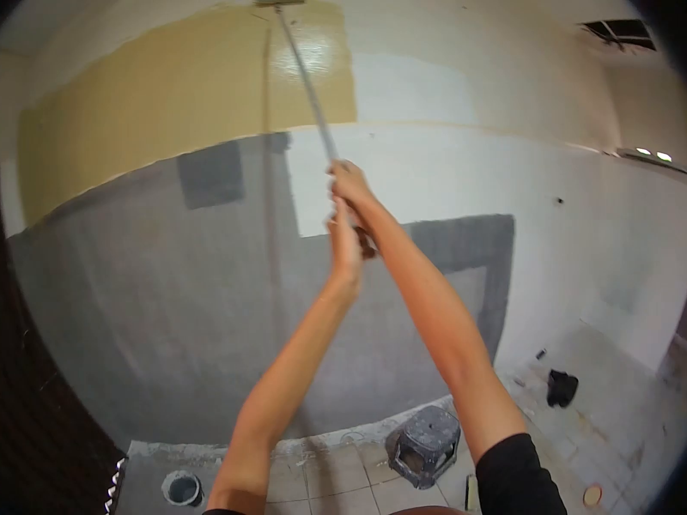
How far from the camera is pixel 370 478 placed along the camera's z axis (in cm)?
120.6

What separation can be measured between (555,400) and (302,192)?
2480 millimetres

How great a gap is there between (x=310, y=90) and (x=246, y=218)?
0.687 m

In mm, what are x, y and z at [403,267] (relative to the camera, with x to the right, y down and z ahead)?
(83, 13, 359)

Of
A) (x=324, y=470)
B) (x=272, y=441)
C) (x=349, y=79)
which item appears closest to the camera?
(x=272, y=441)

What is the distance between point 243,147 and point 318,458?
185.9 centimetres

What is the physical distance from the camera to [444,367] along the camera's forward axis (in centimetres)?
30.0

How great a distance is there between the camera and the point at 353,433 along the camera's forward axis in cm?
159.3

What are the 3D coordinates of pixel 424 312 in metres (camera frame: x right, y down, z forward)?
(0.109, 0.073, 0.340)

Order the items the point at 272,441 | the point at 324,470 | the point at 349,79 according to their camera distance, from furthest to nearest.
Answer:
the point at 324,470
the point at 349,79
the point at 272,441

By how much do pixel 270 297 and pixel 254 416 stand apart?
0.960 meters

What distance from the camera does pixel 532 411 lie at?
1.401 m

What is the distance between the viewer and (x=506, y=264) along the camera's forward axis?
1498 millimetres

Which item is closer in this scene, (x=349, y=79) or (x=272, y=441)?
(x=272, y=441)

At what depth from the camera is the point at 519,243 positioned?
1459mm

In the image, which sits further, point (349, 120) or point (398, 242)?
point (349, 120)

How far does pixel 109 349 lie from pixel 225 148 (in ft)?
4.303

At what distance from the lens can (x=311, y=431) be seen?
155.7 centimetres

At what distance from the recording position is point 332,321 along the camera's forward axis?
14.12 inches

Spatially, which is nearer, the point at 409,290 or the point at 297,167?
the point at 409,290

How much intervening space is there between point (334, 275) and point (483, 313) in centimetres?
161.9

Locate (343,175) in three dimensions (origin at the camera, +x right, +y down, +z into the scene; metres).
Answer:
(0.001, -0.139, 0.432)

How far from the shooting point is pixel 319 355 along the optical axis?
35.4 cm
